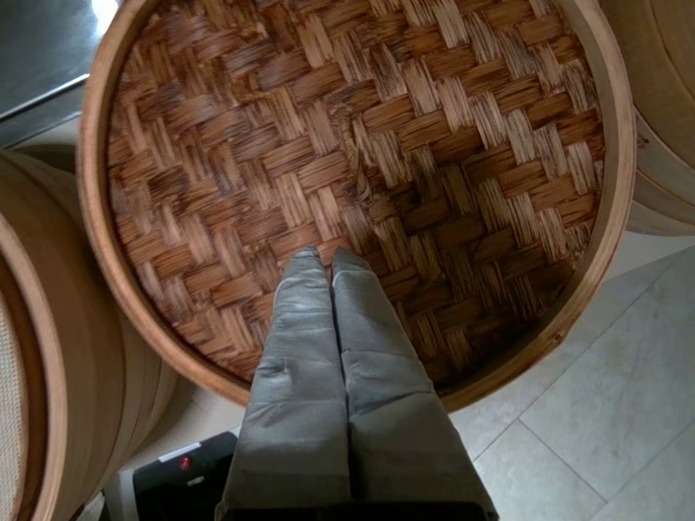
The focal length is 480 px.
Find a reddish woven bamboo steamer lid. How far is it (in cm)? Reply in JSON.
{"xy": [404, 130], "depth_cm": 22.5}
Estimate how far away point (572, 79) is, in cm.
22.8
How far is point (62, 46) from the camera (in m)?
0.334
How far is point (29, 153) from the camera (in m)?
0.347
